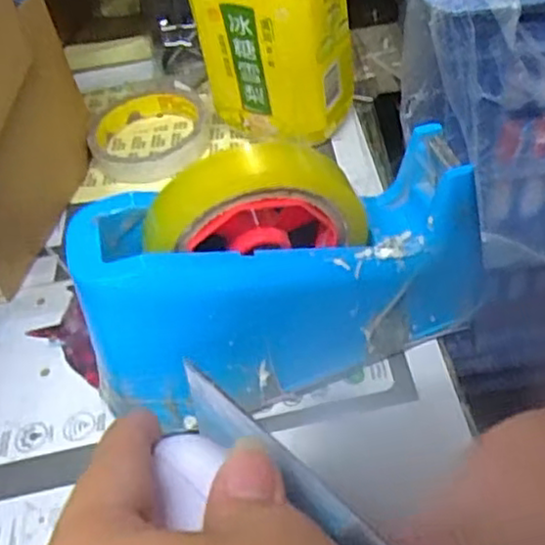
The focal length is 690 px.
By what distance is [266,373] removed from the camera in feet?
1.152

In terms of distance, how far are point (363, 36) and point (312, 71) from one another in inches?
6.86

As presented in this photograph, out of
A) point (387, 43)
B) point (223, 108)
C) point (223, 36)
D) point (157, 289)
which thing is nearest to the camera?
point (157, 289)

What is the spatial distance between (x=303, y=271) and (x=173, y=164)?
21.4 cm

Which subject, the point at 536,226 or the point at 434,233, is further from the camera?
the point at 536,226

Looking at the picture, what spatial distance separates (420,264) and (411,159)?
0.054m

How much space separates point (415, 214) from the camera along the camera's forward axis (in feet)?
1.171

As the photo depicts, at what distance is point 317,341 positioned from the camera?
34.9 cm

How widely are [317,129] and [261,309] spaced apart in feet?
0.686

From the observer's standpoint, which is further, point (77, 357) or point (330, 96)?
point (330, 96)

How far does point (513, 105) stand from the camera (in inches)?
19.51

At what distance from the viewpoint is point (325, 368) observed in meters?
0.365

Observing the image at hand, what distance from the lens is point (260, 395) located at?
358 mm

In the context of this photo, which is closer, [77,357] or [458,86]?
[77,357]

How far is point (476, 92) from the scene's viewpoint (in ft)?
1.576

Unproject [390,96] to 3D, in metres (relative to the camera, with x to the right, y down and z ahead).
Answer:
(0.103, -0.153, 0.586)

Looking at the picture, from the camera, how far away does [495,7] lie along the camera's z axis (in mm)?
425

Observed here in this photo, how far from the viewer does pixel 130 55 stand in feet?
1.994

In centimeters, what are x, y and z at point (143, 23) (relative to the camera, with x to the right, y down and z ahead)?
(-11.6, -22.4, 62.0)

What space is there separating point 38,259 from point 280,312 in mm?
207

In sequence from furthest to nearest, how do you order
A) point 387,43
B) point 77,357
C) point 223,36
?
point 387,43 > point 223,36 > point 77,357

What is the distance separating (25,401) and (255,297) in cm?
15.6

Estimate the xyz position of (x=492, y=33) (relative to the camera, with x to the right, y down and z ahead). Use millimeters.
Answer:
(147, -160, 440)
